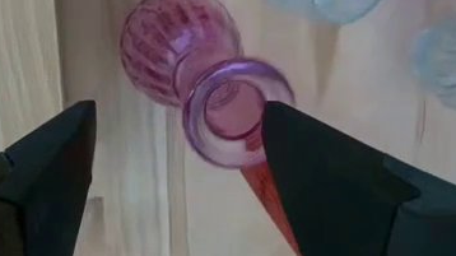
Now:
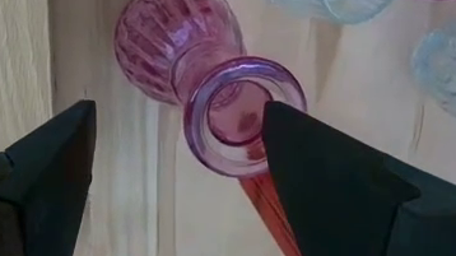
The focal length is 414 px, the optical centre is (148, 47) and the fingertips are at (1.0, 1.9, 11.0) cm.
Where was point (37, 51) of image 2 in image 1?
[48, 61]
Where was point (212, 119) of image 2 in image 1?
[209, 116]
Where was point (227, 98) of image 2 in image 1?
[225, 98]
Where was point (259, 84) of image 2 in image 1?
[252, 84]
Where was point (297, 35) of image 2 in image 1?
[296, 36]
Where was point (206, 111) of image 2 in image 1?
[203, 109]
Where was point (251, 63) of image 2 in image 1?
[241, 63]
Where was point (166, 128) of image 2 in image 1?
[173, 129]
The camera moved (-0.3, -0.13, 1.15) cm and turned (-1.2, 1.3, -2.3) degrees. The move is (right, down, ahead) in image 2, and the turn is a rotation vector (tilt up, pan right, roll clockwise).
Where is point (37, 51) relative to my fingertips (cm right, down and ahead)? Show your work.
Match in image 1: (48, 61)
Lens distortion: small
Without the rotation = (48, 61) rotated by (1.2, -1.3, 2.3) degrees = (38, 48)
Parallax in y = 48 - 51 = -3 px, too small to triangulate
Estimated depth ≈ 20.3 cm
Right of the camera = (x - centre x) * depth / focal length = (37 - 148) * 20.3 / 414 = -5.4 cm
Down from the camera = (y - centre y) * depth / focal length = (51 - 47) * 20.3 / 414 = 0.2 cm
From the fingertips = (right, down, depth) - fingertips = (-5.4, 0.2, 20.3) - (1.0, 1.9, 11.0) = (-6.4, -1.7, 9.3) cm
Would closing now pinch that exact spot? no
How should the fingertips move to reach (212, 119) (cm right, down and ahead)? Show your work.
Match in image 1: (209, 116)
Lens distortion: small
Without the rotation = (209, 116) rotated by (1.2, -1.3, 2.3) degrees = (197, 109)
Parallax in x = 197 - 212 = -15 px
Pixels from centre = 197 - 148 = 49 px
Depth = (focal length * move right - pixels from centre * move ahead) / parallax = (414 * (-0.3) - 49 * 1.15) / (-15) = (-124.2 - 56.35) / (-15) = -180.55 / (-15) = 12.0 cm
Right of the camera = (x - centre x) * depth / focal length = (212 - 148) * 12.0 / 414 = 1.9 cm
Down from the camera = (y - centre y) * depth / focal length = (119 - 47) * 12.0 / 414 = 2.1 cm
From the fingertips = (right, down, depth) - fingertips = (1.9, 2.1, 12.0) - (1.0, 1.9, 11.0) = (0.9, 0.2, 1.0) cm
Would closing now pinch that exact spot? maybe
